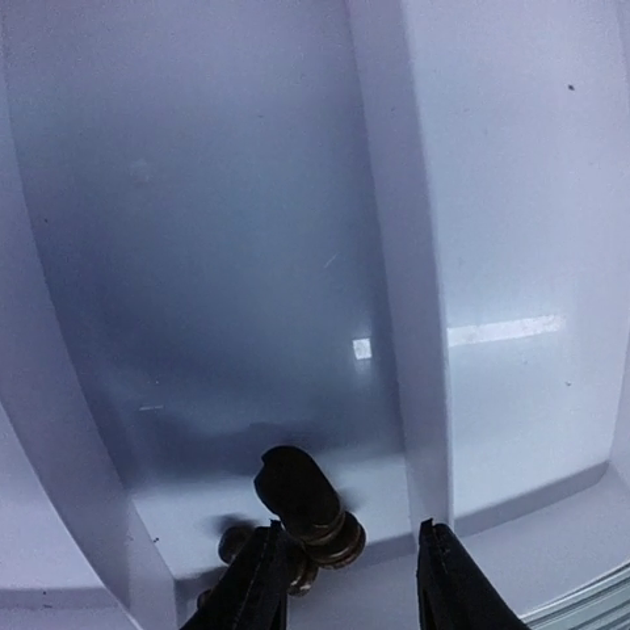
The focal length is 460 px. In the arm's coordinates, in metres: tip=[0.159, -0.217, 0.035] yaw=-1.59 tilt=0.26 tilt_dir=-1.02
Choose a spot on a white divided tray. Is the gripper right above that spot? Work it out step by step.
White divided tray: pixel (412, 242)
Where the gripper would land: (335, 498)
Gap right in the image ~ 0.023 m
Gap up in the image ~ 0.060 m
Image right, in the arm's axes = (cos(yaw), sin(yaw)) = (cos(-1.59), sin(-1.59)) = (-0.019, -1.000)
Image up, in the arm's axes = (-sin(yaw), cos(yaw)) = (1.000, -0.019)
Move = gap right * image right + gap up * image up = 0.023 * (-0.019, -1.000) + 0.060 * (1.000, -0.019) = (0.060, -0.024) m
Goal = tip + move = (0.159, -0.217) + (0.060, -0.024) = (0.219, -0.241) m
Distance to move = sqrt(0.060**2 + (-0.024)**2) = 0.065 m
Lined up (within 0.02 m)? 0.065 >= 0.02, so no
